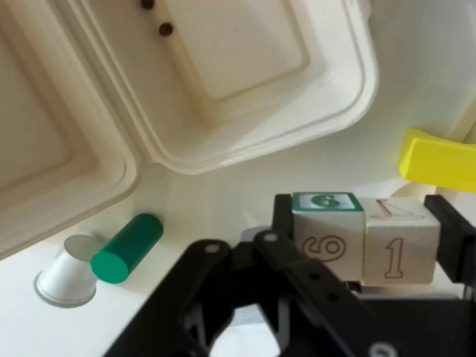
If you stood behind the camera looking the way it points, which hand would be on the side of the plain-edged block at pixel x=402, y=229: left or right?
Right.
If a function returns true when its first argument is farther from the camera, does `check(the plain-edged block at pixel x=402, y=229, the green cylinder at pixel x=116, y=261)` return true?
No.
If a sheet were pulled sideways across the picture so it covered the yellow block at pixel x=446, y=164 before the green cylinder at pixel x=116, y=261, which side would it come from, left or right?
Right.
Which side edge of the image, left or right, would the yellow block at pixel x=446, y=164 reach if pushed sideways along the longest route out?
Left.
If the green cylinder at pixel x=116, y=261 got shoved away from the plain-edged block at pixel x=402, y=229, would it move to the right from the camera's view?
No.
With two side-by-side cameras at this spot, which would have the bigger pixel offset between views: the plain-edged block at pixel x=402, y=229 or the green cylinder at pixel x=116, y=261?
The plain-edged block.
